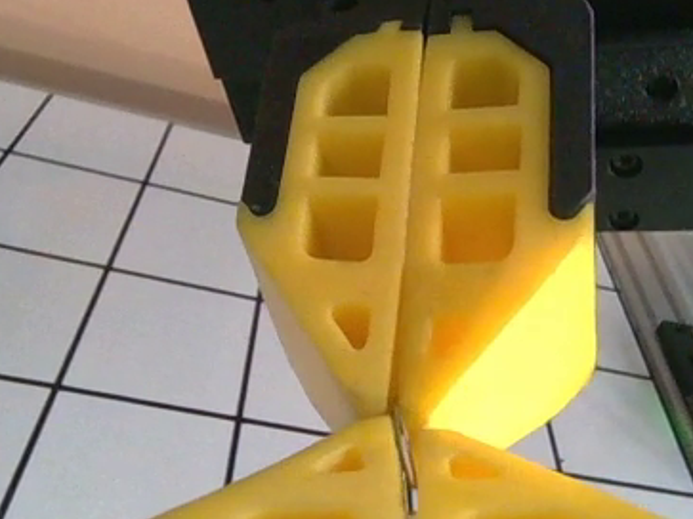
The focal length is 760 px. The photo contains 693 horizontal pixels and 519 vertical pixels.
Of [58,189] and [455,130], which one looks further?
[58,189]

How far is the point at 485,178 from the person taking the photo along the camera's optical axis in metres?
0.10

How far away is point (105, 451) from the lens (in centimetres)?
40.7

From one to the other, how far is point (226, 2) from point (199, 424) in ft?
1.07

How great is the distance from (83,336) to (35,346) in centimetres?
2.6

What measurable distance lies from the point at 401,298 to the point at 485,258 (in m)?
0.02

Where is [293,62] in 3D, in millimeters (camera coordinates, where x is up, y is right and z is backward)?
(33, -9, -124)

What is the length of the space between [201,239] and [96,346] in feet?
0.40

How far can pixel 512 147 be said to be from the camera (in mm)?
109

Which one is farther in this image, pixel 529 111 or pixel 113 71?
pixel 113 71

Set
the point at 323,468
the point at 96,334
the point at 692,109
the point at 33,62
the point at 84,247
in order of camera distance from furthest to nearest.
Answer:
the point at 33,62 → the point at 84,247 → the point at 96,334 → the point at 692,109 → the point at 323,468

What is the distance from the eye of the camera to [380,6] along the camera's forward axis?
0.421 ft

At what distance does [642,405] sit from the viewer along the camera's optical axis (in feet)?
1.77

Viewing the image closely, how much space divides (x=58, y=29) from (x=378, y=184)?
671 millimetres

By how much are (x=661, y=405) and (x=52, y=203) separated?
0.46 meters

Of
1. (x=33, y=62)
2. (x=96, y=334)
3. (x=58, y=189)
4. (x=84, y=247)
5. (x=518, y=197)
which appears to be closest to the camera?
(x=518, y=197)

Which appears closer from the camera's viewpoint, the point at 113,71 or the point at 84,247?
the point at 84,247

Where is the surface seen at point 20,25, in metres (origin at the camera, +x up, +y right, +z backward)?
(0.213, -0.297, -0.689)

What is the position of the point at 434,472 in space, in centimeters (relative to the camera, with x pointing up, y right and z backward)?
(-2.2, 0.9, -8.0)

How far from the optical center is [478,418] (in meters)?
0.10

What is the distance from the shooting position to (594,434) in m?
0.51

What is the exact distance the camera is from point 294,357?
116 millimetres

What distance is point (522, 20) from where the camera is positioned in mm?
116
